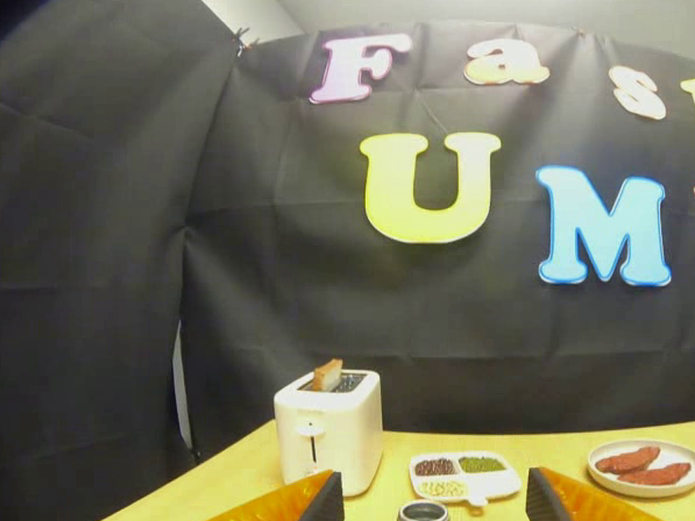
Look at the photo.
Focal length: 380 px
Which of the surface at (519, 304) and the surface at (225, 180) is at the greater distance from the camera? Return JSON.
=> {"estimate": "surface at (225, 180)"}
Estimate how far from the lens the surface at (149, 135) is. I need it in inches. Return JSON.
=> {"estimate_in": 31.5}
Find the distance between the surface at (198, 511) and the camera. I need it in inches. Return JSON.
=> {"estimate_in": 13.4}
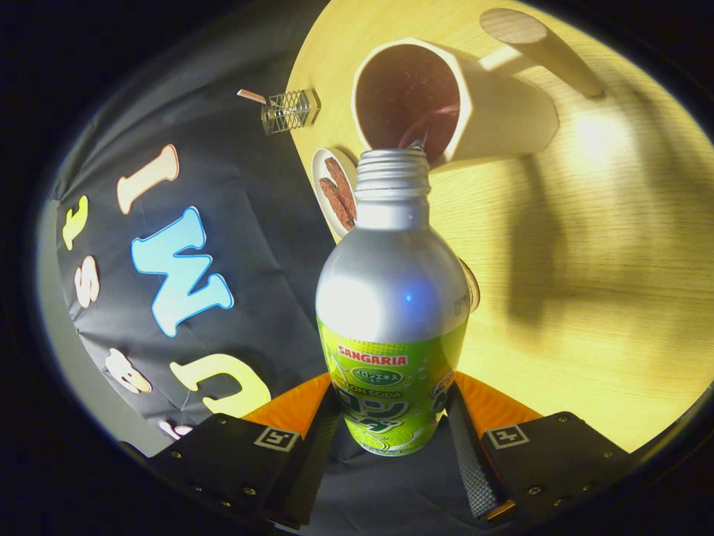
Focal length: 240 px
Which of the silver bottle located at (392, 298) and the small white dish located at (334, 190) is at the greater distance from the camera? Return JSON.
=> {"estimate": "small white dish"}
Estimate how far from the lens the white cup located at (453, 104) is. I need it in inches. Return JSON.
=> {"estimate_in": 5.0}
Find the distance between the surface at (590, 187) and the camera. I need it in inches. Return JSON.
=> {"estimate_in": 3.8}
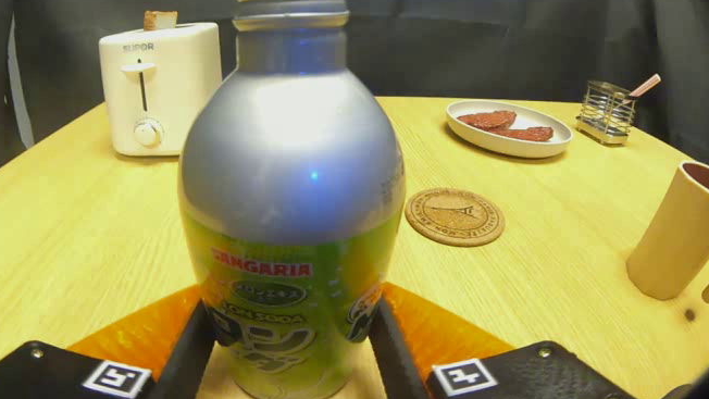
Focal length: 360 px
Which of the wooden table located at (44, 252) and the white toaster located at (160, 87) is at the greater distance from the camera? Return JSON.
=> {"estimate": "white toaster"}
Estimate how far from the lens the round cork coaster located at (453, 216) is. I need it in inches. Return JSON.
=> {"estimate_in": 11.7}
Find the distance between the surface at (253, 259) and the camera. I need it in inches. Return JSON.
=> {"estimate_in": 3.2}
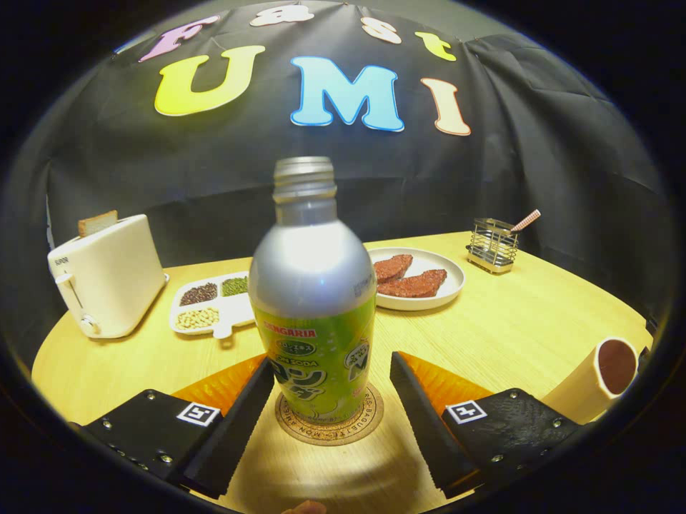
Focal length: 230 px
Which of the capless silver-and-green metal bottle located at (314, 307) and the round cork coaster located at (333, 431) is at the greater distance from the camera? Return JSON.
=> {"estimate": "round cork coaster"}
Estimate how far from the lens the surface at (331, 301) is. I need it in inches. Return JSON.
=> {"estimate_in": 3.3}
Find the distance between the surface at (304, 218) and the camera. I need it in inches. Return JSON.
=> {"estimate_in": 3.6}
